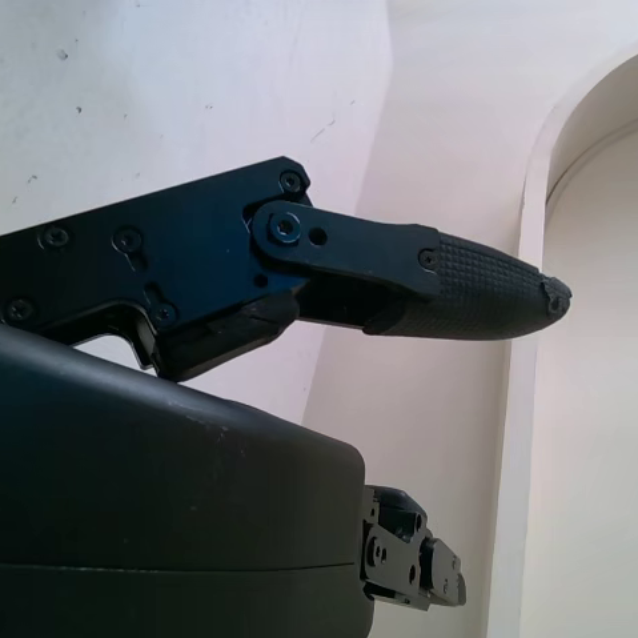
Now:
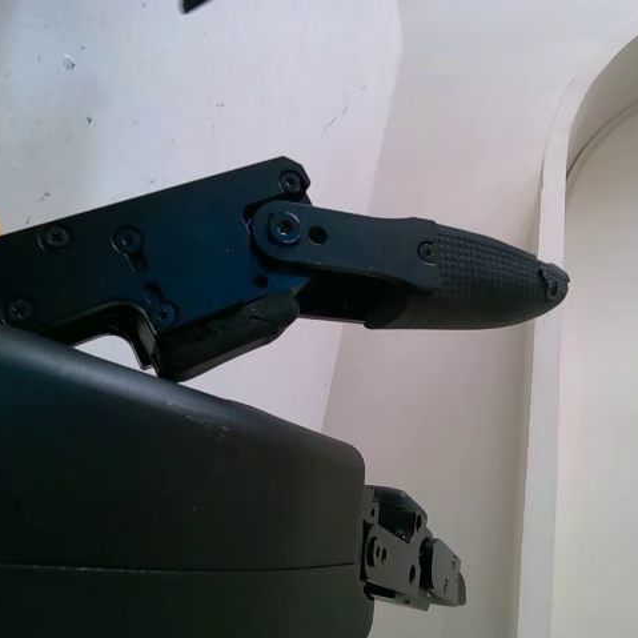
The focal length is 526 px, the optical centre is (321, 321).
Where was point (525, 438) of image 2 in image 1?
[499, 449]
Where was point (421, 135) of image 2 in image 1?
[409, 151]
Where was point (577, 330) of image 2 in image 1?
[554, 346]
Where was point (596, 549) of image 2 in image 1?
[566, 561]
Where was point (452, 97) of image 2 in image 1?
[440, 116]
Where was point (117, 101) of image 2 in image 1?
[108, 94]
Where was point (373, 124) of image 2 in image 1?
[362, 138]
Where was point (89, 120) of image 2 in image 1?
[79, 110]
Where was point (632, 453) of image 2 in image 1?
[603, 467]
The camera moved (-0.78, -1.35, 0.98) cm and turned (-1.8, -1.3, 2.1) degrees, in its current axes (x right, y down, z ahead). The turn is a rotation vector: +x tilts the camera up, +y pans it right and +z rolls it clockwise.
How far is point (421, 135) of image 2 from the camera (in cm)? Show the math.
In image 1: (409, 151)
Lens distortion: small
Corrected for the turn = (409, 151) rotated by (1.8, 1.3, -2.1) degrees = (416, 128)
Parallax in y = 128 - 135 = -7 px, too small to triangulate
Depth ≈ 87.2 cm
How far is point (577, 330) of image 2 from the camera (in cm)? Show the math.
In image 1: (554, 346)
Lens distortion: small
Corrected for the turn = (554, 346) rotated by (1.8, 1.3, -2.1) degrees = (569, 321)
Parallax in y = 321 - 330 = -9 px, too small to triangulate
Depth ≈ 77.0 cm
